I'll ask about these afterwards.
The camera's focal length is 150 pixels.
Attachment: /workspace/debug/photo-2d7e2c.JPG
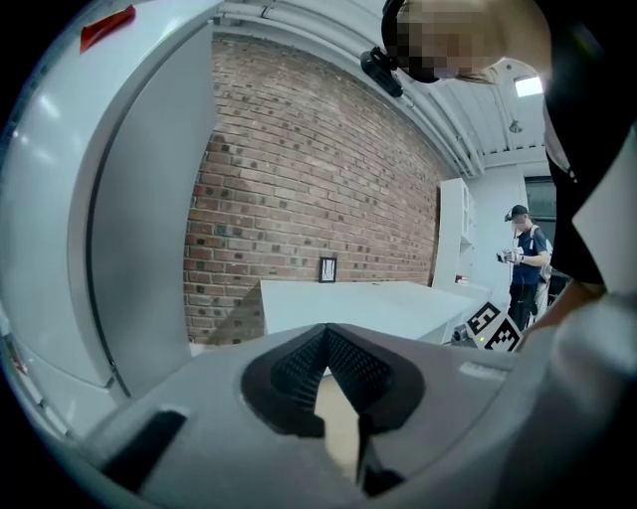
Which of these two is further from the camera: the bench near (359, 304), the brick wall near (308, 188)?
The brick wall
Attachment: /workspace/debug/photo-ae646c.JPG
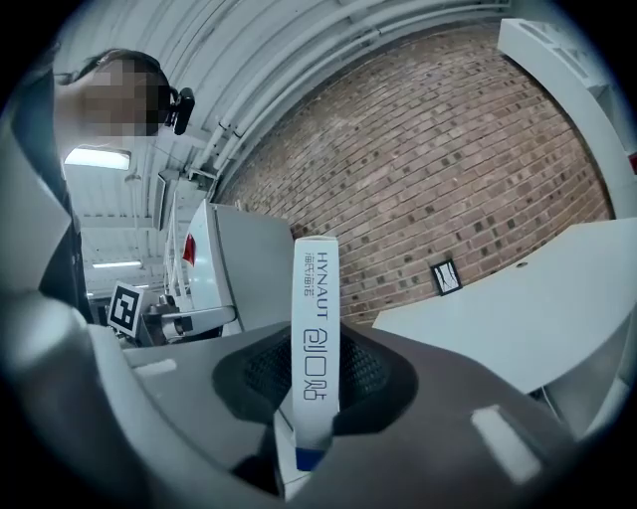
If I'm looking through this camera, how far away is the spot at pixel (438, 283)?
59.3 cm
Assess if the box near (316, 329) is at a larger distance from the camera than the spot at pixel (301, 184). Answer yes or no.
No
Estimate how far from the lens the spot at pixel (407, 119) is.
63.1 cm
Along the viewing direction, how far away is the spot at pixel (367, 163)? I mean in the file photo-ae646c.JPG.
78.3 cm
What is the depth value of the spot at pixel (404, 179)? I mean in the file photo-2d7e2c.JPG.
120.2 cm
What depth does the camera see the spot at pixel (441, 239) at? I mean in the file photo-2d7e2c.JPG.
143.4 cm
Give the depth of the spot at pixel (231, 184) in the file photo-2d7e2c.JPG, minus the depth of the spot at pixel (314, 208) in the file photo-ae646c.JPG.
-36.3 cm
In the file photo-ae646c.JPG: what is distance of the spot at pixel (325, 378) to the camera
6.6 cm
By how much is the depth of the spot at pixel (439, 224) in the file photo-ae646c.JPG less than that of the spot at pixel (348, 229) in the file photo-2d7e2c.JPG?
35.1 cm
